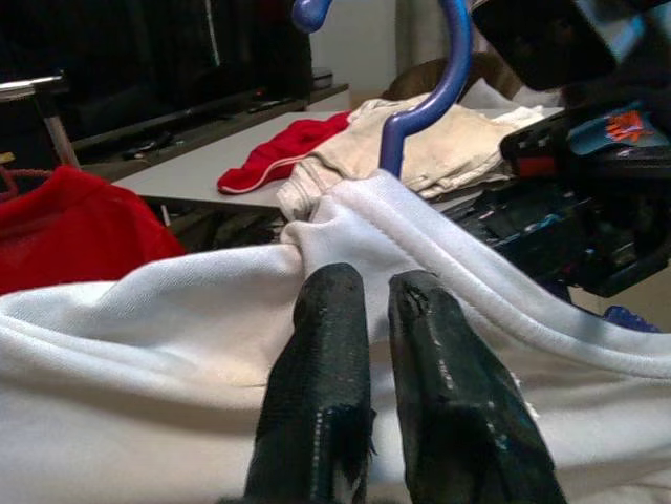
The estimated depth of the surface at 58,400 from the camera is 11.9 cm.
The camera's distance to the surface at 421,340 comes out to 7.0 cm.
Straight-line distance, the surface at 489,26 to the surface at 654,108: 5.7 cm.
